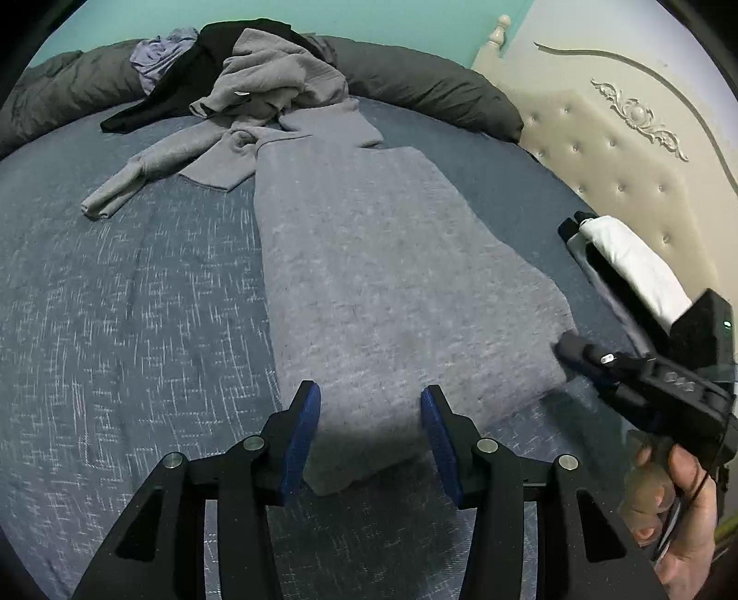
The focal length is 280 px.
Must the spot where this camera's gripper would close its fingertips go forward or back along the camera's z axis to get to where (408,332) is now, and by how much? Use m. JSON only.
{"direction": "forward", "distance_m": 0.026}

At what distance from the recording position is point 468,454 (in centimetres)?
7.3

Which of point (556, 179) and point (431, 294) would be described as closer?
point (431, 294)

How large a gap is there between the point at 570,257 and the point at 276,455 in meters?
0.535

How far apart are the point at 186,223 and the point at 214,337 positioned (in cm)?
11.3

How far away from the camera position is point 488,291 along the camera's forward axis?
0.196m

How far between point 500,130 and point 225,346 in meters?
0.969

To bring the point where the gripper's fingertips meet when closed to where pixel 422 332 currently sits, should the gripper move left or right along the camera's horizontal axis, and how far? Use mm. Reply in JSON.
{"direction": "right", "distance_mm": 30}

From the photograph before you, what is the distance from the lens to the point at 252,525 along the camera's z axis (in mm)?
45

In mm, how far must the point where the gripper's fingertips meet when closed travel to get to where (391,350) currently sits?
25

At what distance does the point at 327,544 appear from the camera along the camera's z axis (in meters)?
0.111

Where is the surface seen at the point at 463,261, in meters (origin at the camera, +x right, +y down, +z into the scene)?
(0.072, -0.041, 0.209)

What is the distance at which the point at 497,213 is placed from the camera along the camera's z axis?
0.402 m

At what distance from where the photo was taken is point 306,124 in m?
0.366

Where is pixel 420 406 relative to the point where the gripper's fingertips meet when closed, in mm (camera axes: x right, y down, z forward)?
(25, 11, 3)

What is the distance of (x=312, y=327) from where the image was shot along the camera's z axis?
0.144 metres

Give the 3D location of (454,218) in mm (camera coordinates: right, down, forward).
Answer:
(77, -87, 240)

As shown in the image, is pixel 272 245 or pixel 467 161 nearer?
pixel 272 245

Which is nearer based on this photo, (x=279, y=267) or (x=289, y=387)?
(x=289, y=387)

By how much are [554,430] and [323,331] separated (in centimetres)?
21.1

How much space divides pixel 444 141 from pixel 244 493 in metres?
0.710

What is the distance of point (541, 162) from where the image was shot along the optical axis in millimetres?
724

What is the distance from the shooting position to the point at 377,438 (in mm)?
123

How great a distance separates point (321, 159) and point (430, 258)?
149 millimetres

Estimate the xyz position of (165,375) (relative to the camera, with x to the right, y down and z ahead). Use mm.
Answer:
(-112, 34, 123)

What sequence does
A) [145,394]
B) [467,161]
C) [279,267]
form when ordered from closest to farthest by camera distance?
[145,394]
[279,267]
[467,161]

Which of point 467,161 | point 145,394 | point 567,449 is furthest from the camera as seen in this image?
point 467,161
